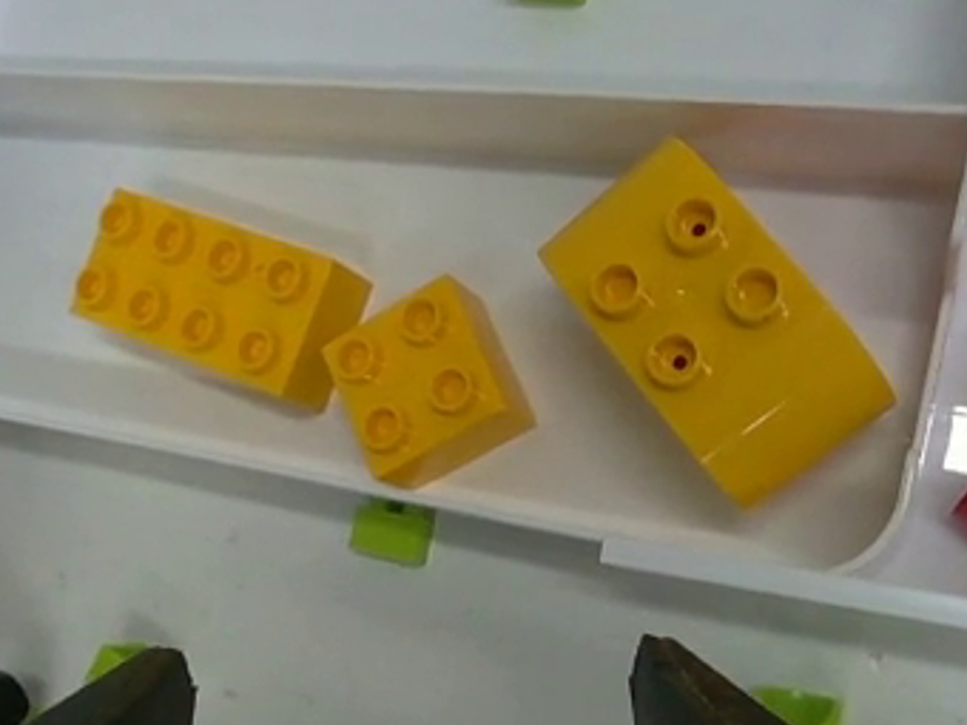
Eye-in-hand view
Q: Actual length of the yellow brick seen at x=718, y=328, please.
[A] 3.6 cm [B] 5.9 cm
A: B
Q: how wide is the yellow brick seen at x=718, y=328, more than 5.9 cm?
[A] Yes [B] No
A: B
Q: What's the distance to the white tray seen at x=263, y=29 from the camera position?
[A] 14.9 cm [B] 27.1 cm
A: B
